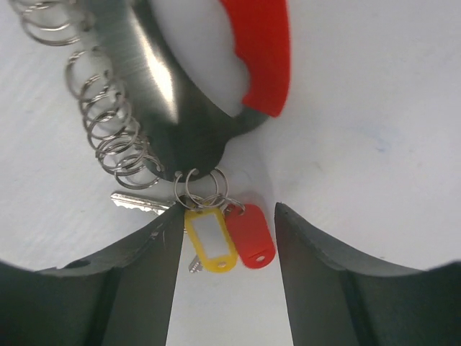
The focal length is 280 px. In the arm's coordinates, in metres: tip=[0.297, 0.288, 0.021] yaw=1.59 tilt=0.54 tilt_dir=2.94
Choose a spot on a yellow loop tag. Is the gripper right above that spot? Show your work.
Yellow loop tag: at (205, 227)
Spot straight below the gripper: (227, 205)
Offset right in the image ~ -0.013 m
Offset up in the image ~ -0.010 m
Image right, in the arm's axes = (cos(yaw), sin(yaw)) = (cos(1.59), sin(1.59)) = (-0.019, 1.000)
Image up, in the arm's axes = (-sin(yaw), cos(yaw)) = (-1.000, -0.019)
Move = offset right * image right + offset up * image up = -0.013 * (-0.019, 1.000) + (-0.010) * (-1.000, -0.019) = (0.010, -0.013) m
Goal = tip + move = (0.297, 0.288) + (0.010, -0.013) = (0.307, 0.275) m
Distance to move = sqrt(0.010**2 + (-0.013)**2) = 0.016 m
Lined up (within 0.02 m)? 0.016 < 0.02, so yes
